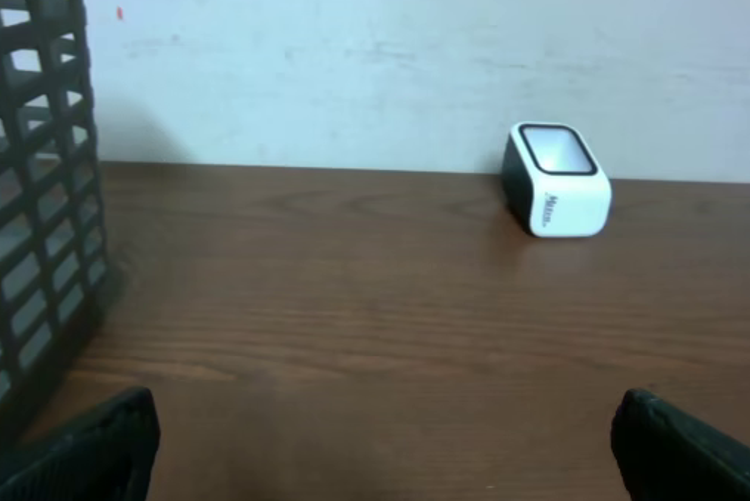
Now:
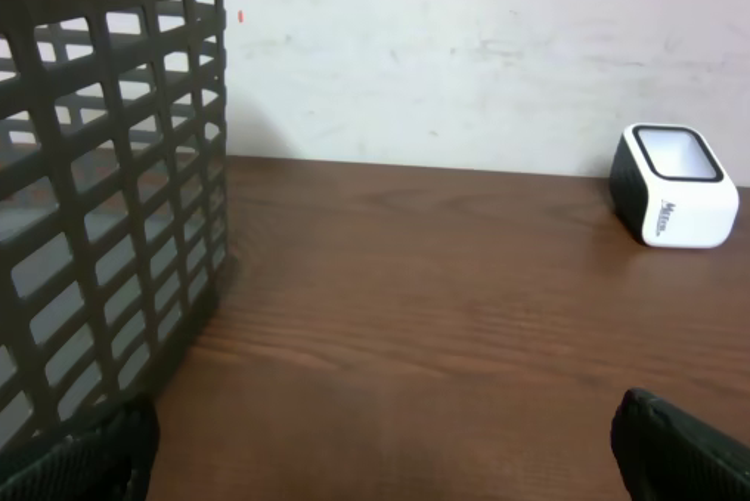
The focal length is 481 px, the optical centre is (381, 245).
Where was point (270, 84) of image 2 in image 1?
[158, 86]
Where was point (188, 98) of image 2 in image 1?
[43, 100]
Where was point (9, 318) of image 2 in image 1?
out of view
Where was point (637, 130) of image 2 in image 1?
[522, 129]
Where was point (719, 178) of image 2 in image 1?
[594, 171]
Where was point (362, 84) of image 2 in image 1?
[256, 86]
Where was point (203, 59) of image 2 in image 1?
[64, 58]
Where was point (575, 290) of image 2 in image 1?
[470, 282]
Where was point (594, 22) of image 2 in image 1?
[479, 27]
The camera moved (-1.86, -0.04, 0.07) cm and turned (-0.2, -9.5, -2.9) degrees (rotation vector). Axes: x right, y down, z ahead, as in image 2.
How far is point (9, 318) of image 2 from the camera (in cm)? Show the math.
In image 1: out of view, so can't triangulate
Depth by eye ~ 16.2 cm
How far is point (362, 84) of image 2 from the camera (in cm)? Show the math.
In image 1: (256, 86)
Lens distortion: small
Without the rotation = (256, 86) rotated by (0.2, 9.5, 2.9) degrees = (346, 84)
Parallax in x = 346 - 362 = -16 px
Pixels from centre = 346 - 381 = -35 px
Depth = (focal length * move right - pixels from centre * move ahead) / parallax = (481 * (-1.86) - (-35) * 0.07) / (-16) = (-894.66 - (-2.45)) / (-16) = -892.21 / (-16) = 55.8 cm
